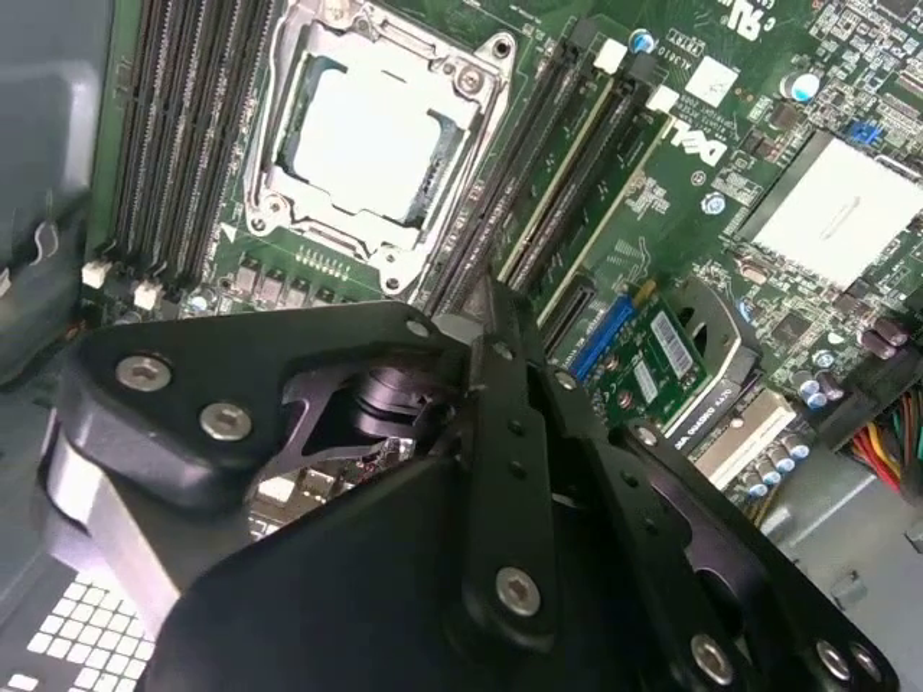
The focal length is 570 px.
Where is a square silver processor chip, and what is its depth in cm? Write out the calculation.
Position in the image: (834, 209)
Edge pixels: (784, 175), (882, 251)
Size in pixels = √((882 − 784)² + (251 − 175)²) = 124 px
Real size ≈ 4.5 cm
Distance = focal length × real size ÷ size in pixels = 570 × 4.5 ÷ 124 = 20.7 cm
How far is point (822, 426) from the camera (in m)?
0.24
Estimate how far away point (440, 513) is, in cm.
8.1
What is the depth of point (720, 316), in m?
0.17
